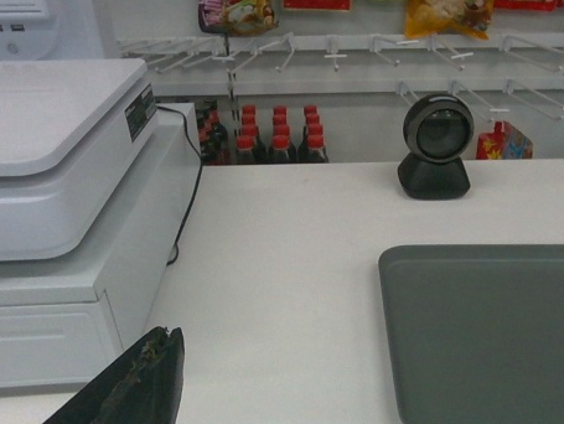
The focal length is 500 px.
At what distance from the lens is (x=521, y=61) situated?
1100 millimetres

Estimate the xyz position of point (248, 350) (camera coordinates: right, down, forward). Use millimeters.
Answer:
(-28, 120, 435)

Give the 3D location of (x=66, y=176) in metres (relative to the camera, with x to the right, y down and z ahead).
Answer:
(-0.143, -0.024, 0.351)

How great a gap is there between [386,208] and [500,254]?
167 millimetres

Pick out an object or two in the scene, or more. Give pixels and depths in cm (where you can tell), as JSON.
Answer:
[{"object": "white cash register", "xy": [27, 166], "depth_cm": 32.6}, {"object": "tray", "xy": [547, 341]}]

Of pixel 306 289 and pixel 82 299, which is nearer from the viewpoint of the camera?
pixel 82 299

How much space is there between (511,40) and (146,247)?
3.176 feet

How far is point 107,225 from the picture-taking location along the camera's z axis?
1.362 ft

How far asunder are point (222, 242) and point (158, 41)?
2.215 ft

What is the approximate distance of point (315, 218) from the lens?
62.8 centimetres

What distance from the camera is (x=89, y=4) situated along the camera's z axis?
1.980 ft

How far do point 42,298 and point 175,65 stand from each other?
85.7 cm

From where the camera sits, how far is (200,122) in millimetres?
1049

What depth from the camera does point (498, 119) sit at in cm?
116.5

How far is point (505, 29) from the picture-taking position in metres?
1.07

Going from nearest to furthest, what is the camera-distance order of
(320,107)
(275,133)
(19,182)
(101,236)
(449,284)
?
1. (19,182)
2. (101,236)
3. (449,284)
4. (275,133)
5. (320,107)

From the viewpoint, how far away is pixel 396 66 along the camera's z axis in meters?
1.12

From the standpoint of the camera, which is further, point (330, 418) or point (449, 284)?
point (449, 284)
